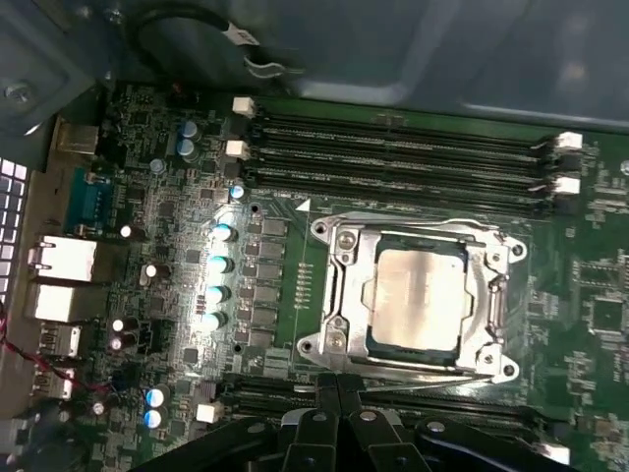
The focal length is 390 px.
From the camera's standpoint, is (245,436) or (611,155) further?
(611,155)

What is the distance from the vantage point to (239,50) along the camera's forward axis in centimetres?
16.1

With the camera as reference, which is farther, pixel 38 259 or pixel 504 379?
pixel 504 379

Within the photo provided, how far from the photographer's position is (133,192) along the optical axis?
190 mm

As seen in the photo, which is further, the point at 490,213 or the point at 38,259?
the point at 490,213

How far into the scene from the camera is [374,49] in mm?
154

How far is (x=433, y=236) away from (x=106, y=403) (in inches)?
6.63

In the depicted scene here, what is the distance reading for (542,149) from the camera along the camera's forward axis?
0.599 feet

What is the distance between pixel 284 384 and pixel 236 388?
22mm

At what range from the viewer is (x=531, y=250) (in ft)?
0.610

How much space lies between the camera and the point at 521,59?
0.476ft

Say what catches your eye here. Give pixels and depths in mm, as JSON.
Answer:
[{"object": "motherboard", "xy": [608, 286], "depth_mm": 184}, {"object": "cpu", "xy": [420, 298], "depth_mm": 177}]

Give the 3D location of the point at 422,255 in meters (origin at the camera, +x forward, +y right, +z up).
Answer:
(0.178, 0.050, -0.006)

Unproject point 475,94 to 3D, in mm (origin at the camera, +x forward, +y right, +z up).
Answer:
(175, 74, 67)

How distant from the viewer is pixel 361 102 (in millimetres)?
193

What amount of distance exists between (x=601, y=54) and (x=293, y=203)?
5.22 inches

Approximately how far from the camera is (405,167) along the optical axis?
0.616ft

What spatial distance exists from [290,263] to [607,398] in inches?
6.36
